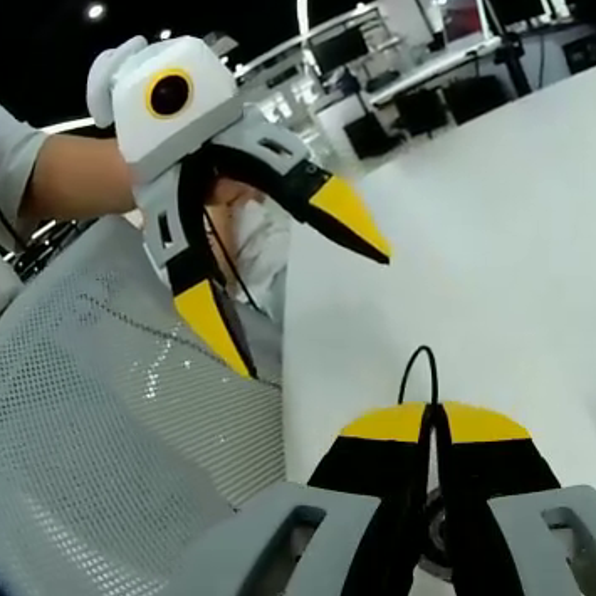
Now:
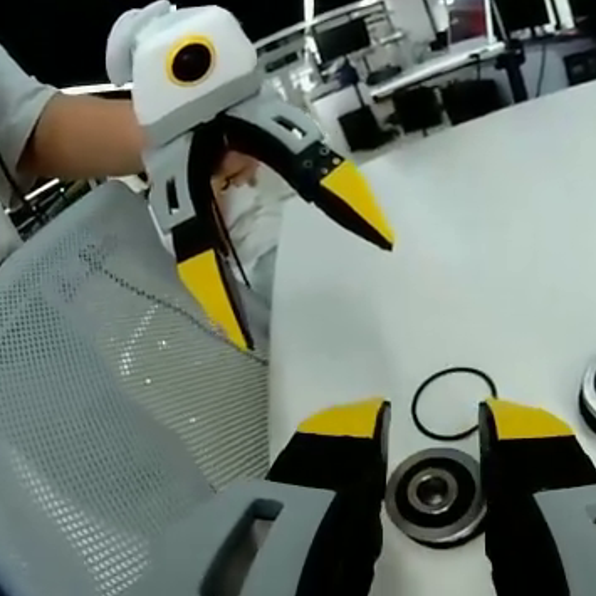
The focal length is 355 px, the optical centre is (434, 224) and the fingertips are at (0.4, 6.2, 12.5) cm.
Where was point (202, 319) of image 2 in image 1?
[208, 350]
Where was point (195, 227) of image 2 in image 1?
[189, 259]
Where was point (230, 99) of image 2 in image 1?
[214, 128]
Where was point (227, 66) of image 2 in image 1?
[206, 95]
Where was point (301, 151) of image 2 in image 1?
[288, 172]
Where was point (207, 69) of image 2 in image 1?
[186, 100]
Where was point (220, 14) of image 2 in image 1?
[194, 44]
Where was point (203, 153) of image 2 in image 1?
[193, 184]
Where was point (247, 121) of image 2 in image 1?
[233, 147]
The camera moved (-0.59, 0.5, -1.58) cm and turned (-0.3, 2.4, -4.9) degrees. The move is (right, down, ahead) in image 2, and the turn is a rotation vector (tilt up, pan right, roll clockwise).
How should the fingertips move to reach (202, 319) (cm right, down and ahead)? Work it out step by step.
In image 1: (208, 350)
Lens distortion: too large to triangulate
Estimated depth ≈ 21.4 cm
Right of the camera ≈ -17.0 cm
Down from the camera ≈ 7.0 cm
From the fingertips = (right, down, depth) - fingertips = (-17.0, 7.0, 21.4) - (0.4, 6.2, 12.5) = (-17.4, 0.8, 8.9) cm
Would the fingertips close on that exact spot? no
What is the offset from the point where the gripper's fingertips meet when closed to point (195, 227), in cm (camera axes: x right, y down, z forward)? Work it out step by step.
In image 1: (189, 259)
Lens distortion: too large to triangulate
Estimated depth ≈ 13.9 cm
Right of the camera ≈ -11.2 cm
Down from the camera ≈ 0.1 cm
From the fingertips = (right, down, depth) - fingertips = (-11.2, 0.1, 13.9) - (0.4, 6.2, 12.5) = (-11.6, -6.1, 1.4) cm
Would the fingertips close on that exact spot? no
